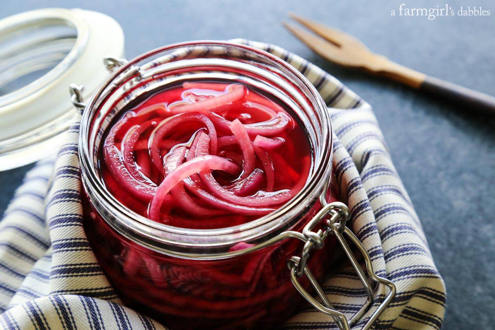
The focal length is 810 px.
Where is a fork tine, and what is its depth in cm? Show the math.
Location: (331, 34)
Edges: (289, 14), (367, 49)
Size in the image = sqrt((367 - 289)**2 + (49 - 14)**2) = 85 px
True size ~ 5.2 cm
Depth = focal length * true size / size in the image = 810 * 5.2 / 85 = 49.6 cm
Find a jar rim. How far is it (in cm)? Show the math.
Location: (181, 232)
Edges: (84, 181), (329, 155)
Size in the image = sqrt((329 - 84)**2 + (181 - 155)**2) = 246 px
True size ~ 8.7 cm
Depth = focal length * true size / size in the image = 810 * 8.7 / 246 = 28.6 cm
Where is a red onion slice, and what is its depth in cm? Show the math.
Location: (185, 173)
Edges: (148, 211), (222, 158)
Size in the image = sqrt((222 - 148)**2 + (211 - 158)**2) = 91 px
True size ~ 3.2 cm
Depth = focal length * true size / size in the image = 810 * 3.2 / 91 = 28.5 cm
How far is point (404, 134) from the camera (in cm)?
44.5
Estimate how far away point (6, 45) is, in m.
0.45
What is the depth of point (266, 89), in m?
0.34
